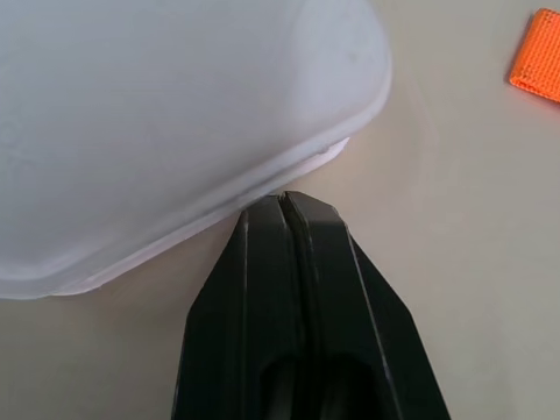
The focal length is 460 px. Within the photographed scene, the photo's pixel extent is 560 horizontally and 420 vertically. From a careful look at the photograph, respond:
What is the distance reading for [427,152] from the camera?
4.29 inches

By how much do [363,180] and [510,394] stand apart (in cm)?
5.3

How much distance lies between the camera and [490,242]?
4.25 inches

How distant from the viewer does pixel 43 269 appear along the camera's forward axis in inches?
3.09

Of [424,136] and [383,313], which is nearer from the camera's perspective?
[383,313]

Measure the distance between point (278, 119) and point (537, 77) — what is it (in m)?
0.079

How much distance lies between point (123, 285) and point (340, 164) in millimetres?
50

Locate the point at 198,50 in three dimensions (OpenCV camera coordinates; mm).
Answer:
(-15, -30, 85)

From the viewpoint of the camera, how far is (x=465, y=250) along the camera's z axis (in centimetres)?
10.6

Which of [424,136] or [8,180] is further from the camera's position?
[424,136]

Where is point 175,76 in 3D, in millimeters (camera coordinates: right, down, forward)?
(-19, -25, 83)

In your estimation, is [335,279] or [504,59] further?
[504,59]

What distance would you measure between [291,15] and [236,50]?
0.013 metres

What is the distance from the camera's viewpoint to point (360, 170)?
100mm

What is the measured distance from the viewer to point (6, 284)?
0.080 m

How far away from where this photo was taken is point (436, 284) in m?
0.102

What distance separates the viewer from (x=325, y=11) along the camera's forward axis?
0.296 feet

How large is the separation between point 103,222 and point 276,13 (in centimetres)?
5.2

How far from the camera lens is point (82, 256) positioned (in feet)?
0.260

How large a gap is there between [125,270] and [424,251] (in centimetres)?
6.3

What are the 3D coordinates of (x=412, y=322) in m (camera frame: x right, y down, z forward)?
(0.018, 0.015, 0.063)
